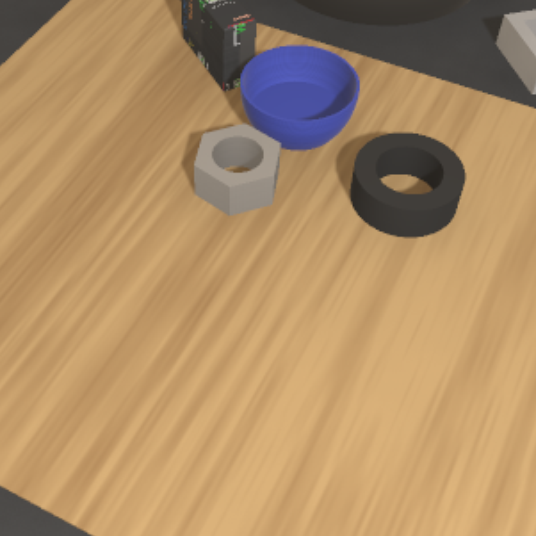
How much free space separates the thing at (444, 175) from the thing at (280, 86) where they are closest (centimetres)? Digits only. 1.8
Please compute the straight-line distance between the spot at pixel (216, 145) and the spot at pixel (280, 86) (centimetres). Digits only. 7.0
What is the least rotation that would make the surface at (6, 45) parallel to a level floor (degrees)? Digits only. 1
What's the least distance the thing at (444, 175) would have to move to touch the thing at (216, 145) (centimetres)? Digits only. 3.6
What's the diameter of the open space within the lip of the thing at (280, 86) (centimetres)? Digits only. 5.8
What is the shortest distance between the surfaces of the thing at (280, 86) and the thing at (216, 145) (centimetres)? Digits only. 0.6
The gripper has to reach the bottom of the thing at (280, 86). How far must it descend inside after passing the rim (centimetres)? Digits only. 2.0
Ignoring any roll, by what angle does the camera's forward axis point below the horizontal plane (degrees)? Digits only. 51
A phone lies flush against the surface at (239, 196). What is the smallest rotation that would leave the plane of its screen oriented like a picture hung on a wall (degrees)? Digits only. 0
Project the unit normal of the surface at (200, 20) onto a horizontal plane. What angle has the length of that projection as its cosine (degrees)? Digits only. 0
